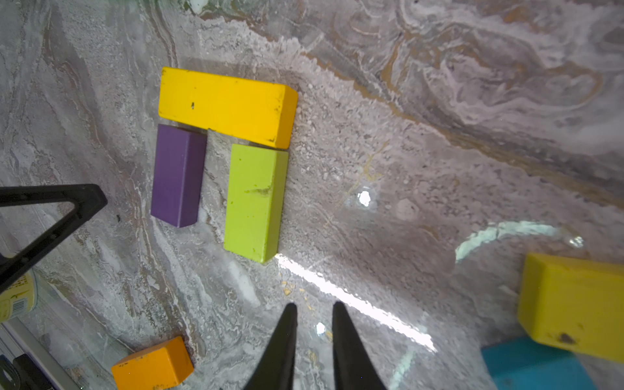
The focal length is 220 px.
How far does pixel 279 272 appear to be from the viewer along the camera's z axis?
139 mm

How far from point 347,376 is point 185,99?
15.2cm

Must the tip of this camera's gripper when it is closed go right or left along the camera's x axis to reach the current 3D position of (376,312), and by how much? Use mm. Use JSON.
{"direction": "right", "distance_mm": 34}

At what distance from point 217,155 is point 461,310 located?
161 mm

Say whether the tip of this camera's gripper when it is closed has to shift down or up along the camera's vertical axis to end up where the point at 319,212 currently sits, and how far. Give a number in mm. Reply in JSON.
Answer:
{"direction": "up", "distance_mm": 39}

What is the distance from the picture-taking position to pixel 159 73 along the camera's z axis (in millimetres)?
160

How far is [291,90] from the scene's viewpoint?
0.12m

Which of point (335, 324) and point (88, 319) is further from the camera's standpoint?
point (88, 319)

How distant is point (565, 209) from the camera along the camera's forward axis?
0.09 meters

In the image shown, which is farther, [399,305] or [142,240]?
[142,240]

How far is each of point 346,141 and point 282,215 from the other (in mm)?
56

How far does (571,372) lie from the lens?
80mm

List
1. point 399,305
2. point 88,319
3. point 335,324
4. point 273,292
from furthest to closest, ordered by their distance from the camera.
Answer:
point 88,319 > point 273,292 > point 399,305 > point 335,324

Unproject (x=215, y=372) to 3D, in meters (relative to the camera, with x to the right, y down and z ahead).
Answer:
(-0.075, 0.131, 0.169)

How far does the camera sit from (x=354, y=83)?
112 millimetres

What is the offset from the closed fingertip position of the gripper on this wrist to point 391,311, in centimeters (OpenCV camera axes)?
(4.1, 0.8, 2.1)

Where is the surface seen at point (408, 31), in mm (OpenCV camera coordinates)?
(44, -69, 101)

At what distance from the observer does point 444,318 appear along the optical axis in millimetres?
107

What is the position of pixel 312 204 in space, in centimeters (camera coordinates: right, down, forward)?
(0.0, 0.7, 12.6)

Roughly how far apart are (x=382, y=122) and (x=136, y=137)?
0.19 metres

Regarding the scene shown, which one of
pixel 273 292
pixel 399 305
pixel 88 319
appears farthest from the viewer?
pixel 88 319

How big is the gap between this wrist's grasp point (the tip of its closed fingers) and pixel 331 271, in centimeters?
3.3

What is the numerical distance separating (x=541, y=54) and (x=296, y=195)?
0.12 meters

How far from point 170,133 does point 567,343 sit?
0.21 metres

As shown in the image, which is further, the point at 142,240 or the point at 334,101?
the point at 142,240

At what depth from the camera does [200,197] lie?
0.16 meters

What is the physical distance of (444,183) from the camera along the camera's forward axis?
0.10m
